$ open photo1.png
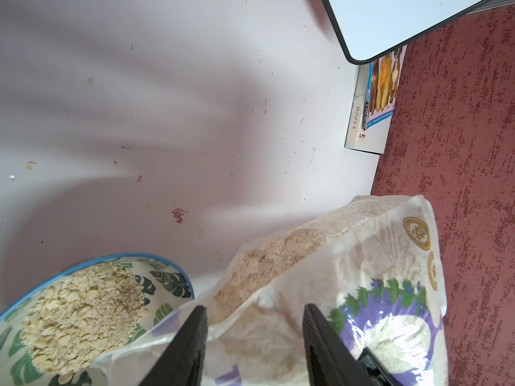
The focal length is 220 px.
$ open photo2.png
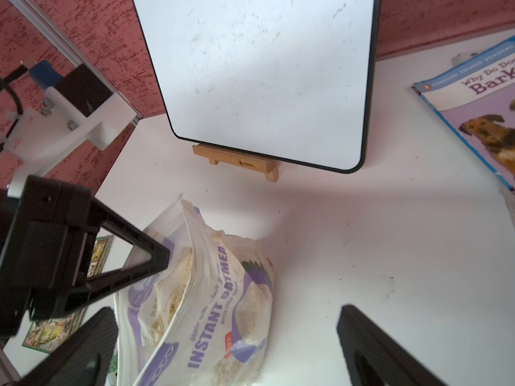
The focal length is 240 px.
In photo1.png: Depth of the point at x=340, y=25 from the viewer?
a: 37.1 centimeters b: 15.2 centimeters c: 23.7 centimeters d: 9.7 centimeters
c

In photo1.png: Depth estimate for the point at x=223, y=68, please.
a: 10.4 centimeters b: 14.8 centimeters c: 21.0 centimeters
c

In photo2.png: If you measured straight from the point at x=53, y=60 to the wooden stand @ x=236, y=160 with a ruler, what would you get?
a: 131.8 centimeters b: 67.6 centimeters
b

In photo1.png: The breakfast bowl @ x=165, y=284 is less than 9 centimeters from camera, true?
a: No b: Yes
a

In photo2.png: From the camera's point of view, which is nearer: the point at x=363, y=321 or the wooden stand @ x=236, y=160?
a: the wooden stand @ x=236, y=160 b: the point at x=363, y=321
b

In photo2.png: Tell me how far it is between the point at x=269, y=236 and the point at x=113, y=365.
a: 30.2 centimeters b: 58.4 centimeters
a

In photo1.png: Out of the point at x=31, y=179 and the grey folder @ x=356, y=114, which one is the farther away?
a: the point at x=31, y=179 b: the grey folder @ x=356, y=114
b

